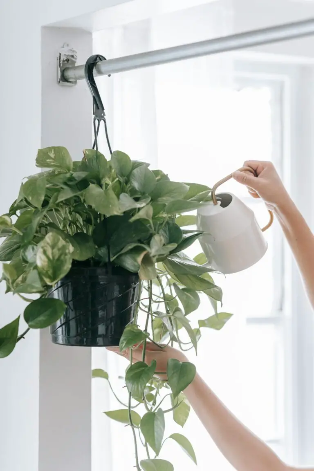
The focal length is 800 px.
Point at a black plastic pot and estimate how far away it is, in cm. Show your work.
Location: (95, 306)
Opposite edges: (57, 343), (129, 272)
Size in pixels = sqrt((129 - 57)^2 + (343 - 272)^2) = 101 px
True size: about 19.2 cm
Distance = focal length * true size / size in pixels = 800 * 19.2 / 101 = 152.1 cm
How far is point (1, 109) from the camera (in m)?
2.130
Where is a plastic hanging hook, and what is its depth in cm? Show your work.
Location: (96, 99)
Opposite edges: (90, 56), (111, 153)
Size in pixels = sqrt((111 - 90)^2 + (153 - 56)^2) = 99 px
True size: about 21.4 cm
Distance = focal length * true size / size in pixels = 800 * 21.4 / 99 = 172.9 cm
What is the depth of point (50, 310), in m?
1.403
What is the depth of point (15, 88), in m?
2.068
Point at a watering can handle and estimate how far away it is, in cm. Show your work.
Location: (229, 178)
Opposite edges: (223, 178), (273, 221)
Size in pixels = sqrt((273 - 223)^2 + (221 - 178)^2) = 66 px
True size: about 13.3 cm
Distance = focal length * true size / size in pixels = 800 * 13.3 / 66 = 161.2 cm
